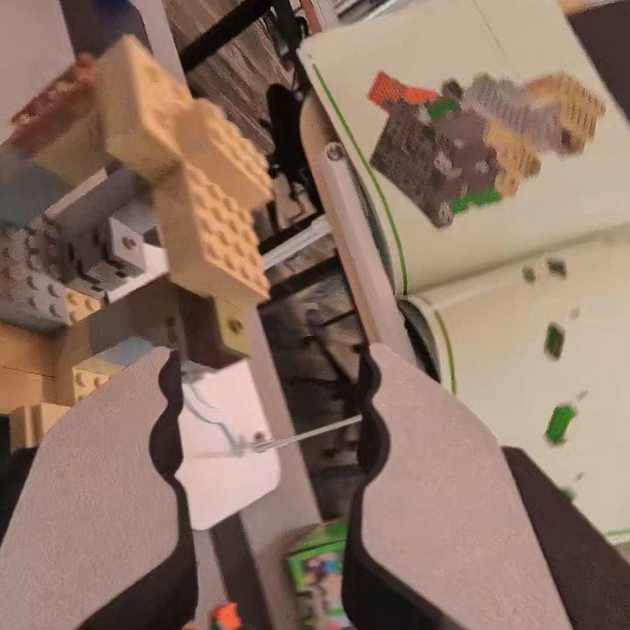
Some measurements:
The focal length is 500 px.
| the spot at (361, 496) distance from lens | 8 cm |
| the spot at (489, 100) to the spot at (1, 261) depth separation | 21 cm |
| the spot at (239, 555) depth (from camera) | 36 cm |
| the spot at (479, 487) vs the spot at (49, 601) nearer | the spot at (49, 601) |
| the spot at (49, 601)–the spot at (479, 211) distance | 32 cm |
